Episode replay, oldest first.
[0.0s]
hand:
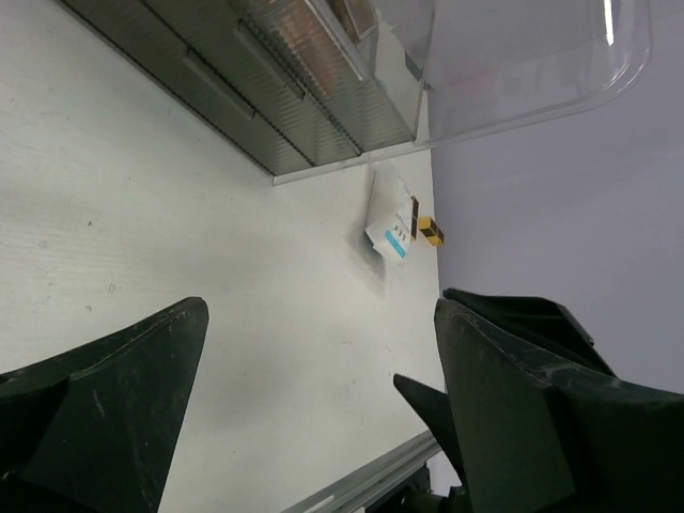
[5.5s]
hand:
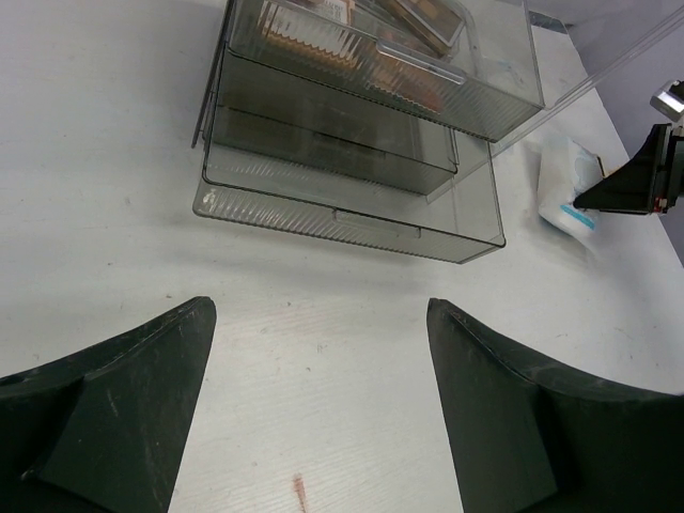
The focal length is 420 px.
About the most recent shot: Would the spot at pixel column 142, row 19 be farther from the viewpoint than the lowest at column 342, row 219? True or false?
True
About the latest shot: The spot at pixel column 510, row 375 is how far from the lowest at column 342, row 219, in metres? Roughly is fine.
0.22 metres
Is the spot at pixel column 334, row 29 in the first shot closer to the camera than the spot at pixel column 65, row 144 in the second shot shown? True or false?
True
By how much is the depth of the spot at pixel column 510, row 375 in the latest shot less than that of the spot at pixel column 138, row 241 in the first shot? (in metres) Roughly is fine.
0.22 metres
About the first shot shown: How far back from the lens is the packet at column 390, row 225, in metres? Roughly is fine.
0.57 metres
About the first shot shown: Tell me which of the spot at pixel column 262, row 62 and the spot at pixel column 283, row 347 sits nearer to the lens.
The spot at pixel column 262, row 62
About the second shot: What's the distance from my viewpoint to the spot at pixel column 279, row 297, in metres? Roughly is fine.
0.35 metres
